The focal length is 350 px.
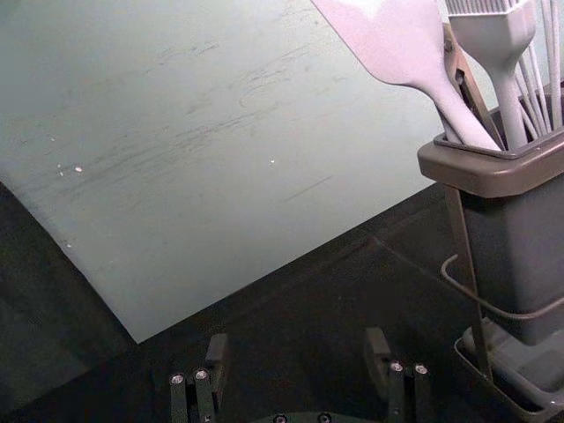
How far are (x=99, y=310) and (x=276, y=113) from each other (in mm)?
504

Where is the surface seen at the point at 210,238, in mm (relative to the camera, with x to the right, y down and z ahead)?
(-152, 66, 718)

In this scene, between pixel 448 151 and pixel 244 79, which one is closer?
pixel 448 151

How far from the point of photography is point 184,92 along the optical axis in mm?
615

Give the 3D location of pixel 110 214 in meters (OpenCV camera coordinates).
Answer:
(-0.320, 0.015, 0.640)

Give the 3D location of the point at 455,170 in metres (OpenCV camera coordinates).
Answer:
(0.086, -0.018, 0.174)

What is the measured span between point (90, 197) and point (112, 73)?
0.220 metres

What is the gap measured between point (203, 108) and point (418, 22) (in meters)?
0.527

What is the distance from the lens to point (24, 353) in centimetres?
55.0

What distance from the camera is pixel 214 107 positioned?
640 mm

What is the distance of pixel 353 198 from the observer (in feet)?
2.630

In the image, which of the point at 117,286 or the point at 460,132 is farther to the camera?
the point at 117,286

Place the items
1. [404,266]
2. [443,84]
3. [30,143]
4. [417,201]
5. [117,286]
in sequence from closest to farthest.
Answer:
1. [443,84]
2. [404,266]
3. [417,201]
4. [30,143]
5. [117,286]

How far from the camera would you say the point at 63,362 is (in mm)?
596

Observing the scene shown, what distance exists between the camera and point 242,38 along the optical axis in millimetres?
618

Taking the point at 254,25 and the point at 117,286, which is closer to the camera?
the point at 254,25

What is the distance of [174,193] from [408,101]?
0.540m

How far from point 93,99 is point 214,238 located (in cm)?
33.4

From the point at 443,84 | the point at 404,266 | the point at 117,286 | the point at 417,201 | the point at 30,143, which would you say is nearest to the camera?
the point at 443,84

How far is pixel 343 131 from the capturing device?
0.741m

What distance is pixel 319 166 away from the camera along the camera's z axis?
2.455 ft

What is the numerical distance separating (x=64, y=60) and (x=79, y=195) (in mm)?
223

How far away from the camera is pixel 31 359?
557 millimetres
